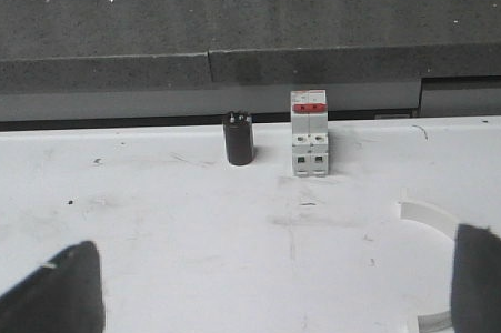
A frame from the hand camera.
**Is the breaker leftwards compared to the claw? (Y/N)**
N

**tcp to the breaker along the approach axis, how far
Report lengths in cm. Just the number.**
39.3

